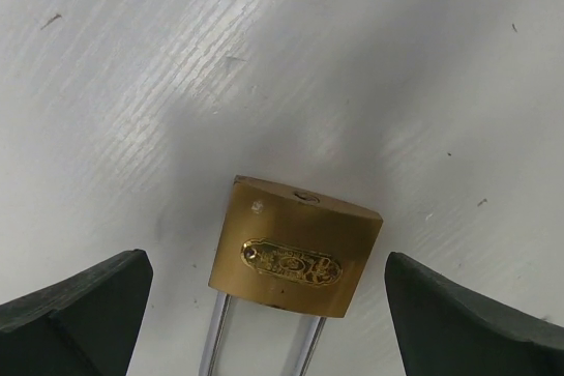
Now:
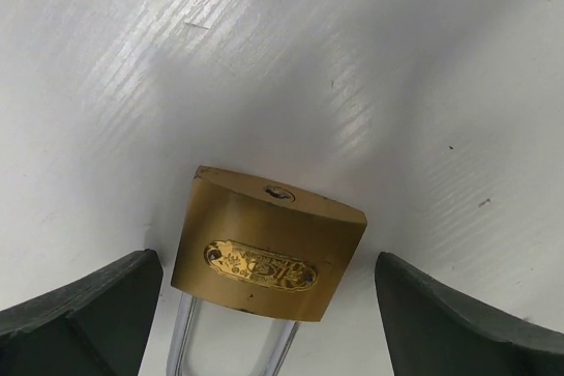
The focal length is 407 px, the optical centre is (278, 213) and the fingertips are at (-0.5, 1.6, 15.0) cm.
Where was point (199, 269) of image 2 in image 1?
[235, 268]
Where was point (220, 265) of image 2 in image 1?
[255, 262]
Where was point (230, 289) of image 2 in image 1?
[263, 285]
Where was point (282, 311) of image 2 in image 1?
[309, 306]
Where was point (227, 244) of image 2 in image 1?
[261, 242]
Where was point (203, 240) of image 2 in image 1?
[240, 240]
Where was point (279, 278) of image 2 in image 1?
[308, 272]
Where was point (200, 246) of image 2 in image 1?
[237, 245]
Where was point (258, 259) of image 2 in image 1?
[289, 255]
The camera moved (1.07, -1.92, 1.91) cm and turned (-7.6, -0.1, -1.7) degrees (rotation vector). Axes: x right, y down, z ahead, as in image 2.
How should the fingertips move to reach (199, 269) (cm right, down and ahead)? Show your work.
In image 1: (235, 268)
Lens distortion: small
Without the rotation = (235, 268) rotated by (7.6, 0.1, 1.7) degrees = (235, 212)
Parallax in y = 212 - 269 = -57 px
Pixels from centre = 212 - 213 = -1 px
Depth = (focal length * move down - pixels from centre * move ahead) / parallax = (407 * (-1.92) - (-1) * 1.91) / (-57) = (-781.44 - (-1.91)) / (-57) = -779.53 / (-57) = 13.7 cm
Right of the camera = (x - centre x) * depth / focal length = (199 - 278) * 13.7 / 407 = -2.7 cm
Down from the camera = (y - centre y) * depth / focal length = (269 - 213) * 13.7 / 407 = 1.9 cm
Offset = (right, down, depth) - fingertips = (-2.7, 1.9, 13.7) - (-0.5, 1.6, 15.0) = (-2.2, 0.3, -1.3) cm
Between the fingers? maybe
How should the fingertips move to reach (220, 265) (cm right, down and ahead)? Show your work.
In image 1: (255, 262)
Lens distortion: small
Without the rotation = (255, 262) rotated by (7.6, 0.1, 1.7) degrees = (255, 207)
Parallax in y = 207 - 265 = -58 px
Pixels from centre = 207 - 213 = -6 px
Depth = (focal length * move down - pixels from centre * move ahead) / parallax = (407 * (-1.92) - (-6) * 1.91) / (-58) = (-781.44 - (-11.46)) / (-58) = -769.98 / (-58) = 13.3 cm
Right of the camera = (x - centre x) * depth / focal length = (220 - 278) * 13.3 / 407 = -1.9 cm
Down from the camera = (y - centre y) * depth / focal length = (265 - 213) * 13.3 / 407 = 1.7 cm
Offset = (right, down, depth) - fingertips = (-1.9, 1.7, 13.3) - (-0.5, 1.6, 15.0) = (-1.4, 0.1, -1.7) cm
Between the fingers? maybe
